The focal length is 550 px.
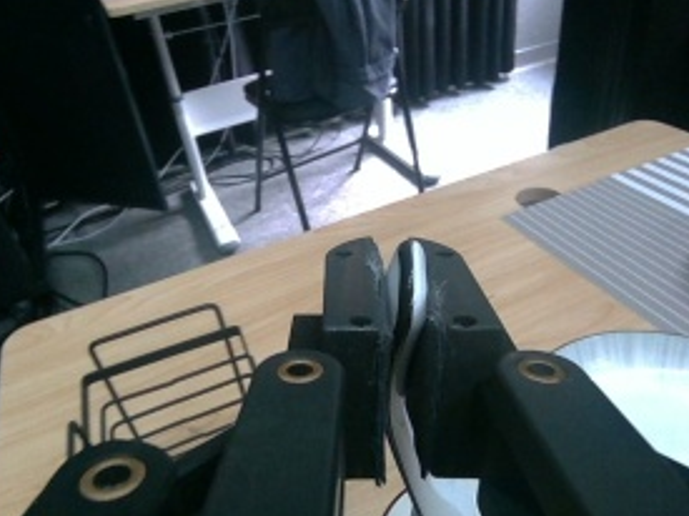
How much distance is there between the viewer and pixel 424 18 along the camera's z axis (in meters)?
2.283

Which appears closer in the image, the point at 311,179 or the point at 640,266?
the point at 640,266

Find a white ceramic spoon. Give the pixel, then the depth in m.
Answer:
(412, 331), 0.090 m

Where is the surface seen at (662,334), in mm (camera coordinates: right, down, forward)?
(213, 51, 363)

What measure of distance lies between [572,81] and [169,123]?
1.382 metres

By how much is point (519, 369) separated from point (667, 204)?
0.578 meters

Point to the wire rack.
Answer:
[164, 364]

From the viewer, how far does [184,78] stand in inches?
79.14

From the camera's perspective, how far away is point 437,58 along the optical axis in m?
2.406

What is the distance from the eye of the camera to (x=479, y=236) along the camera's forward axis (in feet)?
1.803

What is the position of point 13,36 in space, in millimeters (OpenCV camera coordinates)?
(-952, -638, 1557)

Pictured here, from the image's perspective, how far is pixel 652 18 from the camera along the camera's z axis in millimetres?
1403

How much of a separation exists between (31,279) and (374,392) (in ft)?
5.458

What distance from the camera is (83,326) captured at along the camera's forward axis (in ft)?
1.640

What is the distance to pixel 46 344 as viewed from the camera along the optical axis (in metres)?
0.486

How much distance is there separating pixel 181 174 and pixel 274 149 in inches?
15.25

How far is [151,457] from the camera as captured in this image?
0.058m

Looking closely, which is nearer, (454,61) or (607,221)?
(607,221)

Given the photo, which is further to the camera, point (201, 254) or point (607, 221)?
point (201, 254)
